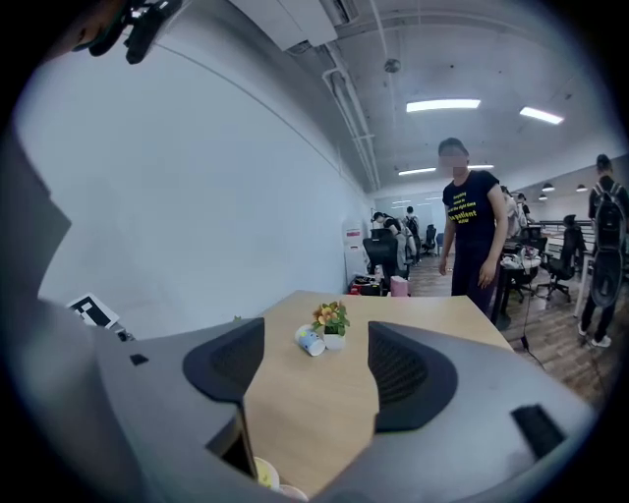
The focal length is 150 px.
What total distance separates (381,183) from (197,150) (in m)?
5.188

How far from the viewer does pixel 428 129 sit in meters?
2.531

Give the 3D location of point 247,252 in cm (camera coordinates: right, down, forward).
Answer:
(-35.2, 2.6, 72.6)

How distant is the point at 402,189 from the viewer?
4.258 m

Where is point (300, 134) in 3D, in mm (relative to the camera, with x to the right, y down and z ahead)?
(-153, -1187, 1312)

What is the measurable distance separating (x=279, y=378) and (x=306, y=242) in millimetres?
1031

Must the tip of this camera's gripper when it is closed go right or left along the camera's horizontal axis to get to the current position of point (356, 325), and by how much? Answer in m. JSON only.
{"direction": "right", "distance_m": 0.169}

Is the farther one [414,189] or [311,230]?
[414,189]

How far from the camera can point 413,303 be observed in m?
0.611

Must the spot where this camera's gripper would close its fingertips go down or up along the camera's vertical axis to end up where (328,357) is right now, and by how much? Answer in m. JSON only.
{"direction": "down", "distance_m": 0.278}

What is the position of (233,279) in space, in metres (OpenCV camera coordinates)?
(-0.385, 0.149, 0.638)

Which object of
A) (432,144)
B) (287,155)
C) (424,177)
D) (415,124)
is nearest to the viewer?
(287,155)

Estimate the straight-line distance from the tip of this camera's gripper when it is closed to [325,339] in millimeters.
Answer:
382

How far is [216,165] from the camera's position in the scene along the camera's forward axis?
0.577 m

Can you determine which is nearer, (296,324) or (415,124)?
(296,324)

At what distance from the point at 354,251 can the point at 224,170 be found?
193.9 centimetres

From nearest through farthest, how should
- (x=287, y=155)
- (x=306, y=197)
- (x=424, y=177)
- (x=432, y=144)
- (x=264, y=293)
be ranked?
(x=264, y=293) → (x=287, y=155) → (x=306, y=197) → (x=432, y=144) → (x=424, y=177)

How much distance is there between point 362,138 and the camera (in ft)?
7.166

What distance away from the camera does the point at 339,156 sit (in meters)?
2.573

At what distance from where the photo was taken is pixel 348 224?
87.07 inches

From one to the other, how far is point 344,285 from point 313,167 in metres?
1.650

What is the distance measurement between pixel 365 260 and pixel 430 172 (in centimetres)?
439.1

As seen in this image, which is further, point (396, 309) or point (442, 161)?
point (442, 161)

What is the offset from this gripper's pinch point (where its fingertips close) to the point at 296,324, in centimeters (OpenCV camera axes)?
(-7.3, 27.5, 47.9)

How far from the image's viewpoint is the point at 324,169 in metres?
1.841

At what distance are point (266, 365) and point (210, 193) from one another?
70.9cm

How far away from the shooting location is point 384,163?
4.261 metres
